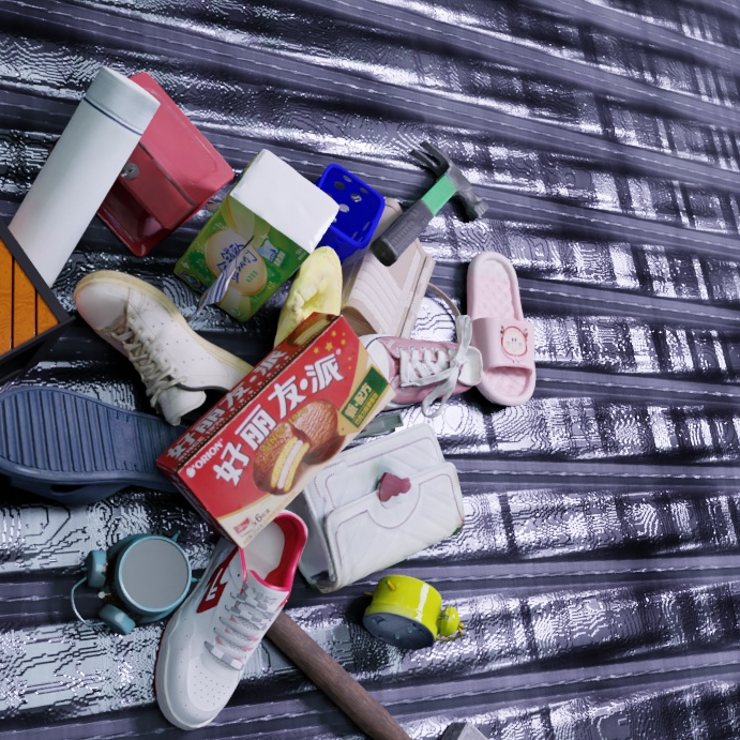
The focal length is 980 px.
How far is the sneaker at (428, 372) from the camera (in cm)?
115.7
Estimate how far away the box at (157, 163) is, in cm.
107.2
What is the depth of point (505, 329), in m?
1.278
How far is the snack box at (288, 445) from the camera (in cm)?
100.2
